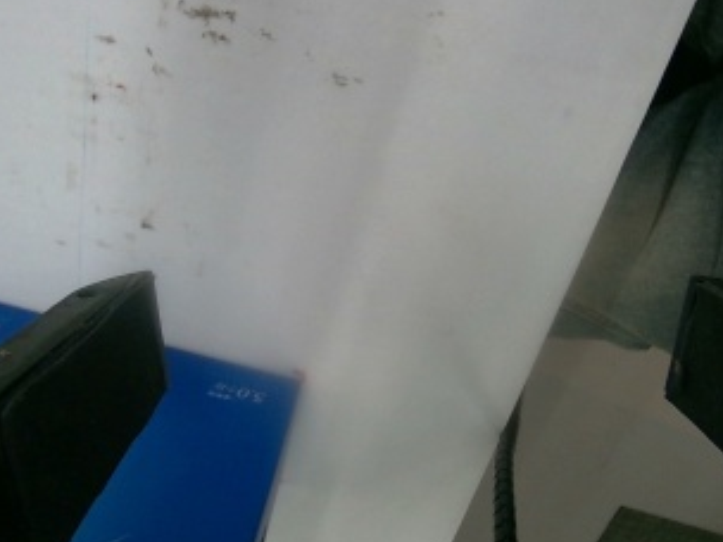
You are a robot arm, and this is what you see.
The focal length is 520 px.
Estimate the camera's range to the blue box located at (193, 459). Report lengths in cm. 26.3 cm.
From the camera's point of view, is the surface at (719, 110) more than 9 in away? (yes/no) yes
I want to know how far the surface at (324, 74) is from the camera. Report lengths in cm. Around 27.5 cm.
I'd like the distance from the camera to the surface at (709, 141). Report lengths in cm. Its depth is about 40.2 cm.
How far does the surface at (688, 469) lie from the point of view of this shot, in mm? Maybe 1162 mm.
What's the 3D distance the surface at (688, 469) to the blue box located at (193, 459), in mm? They're about 1275 mm apart.
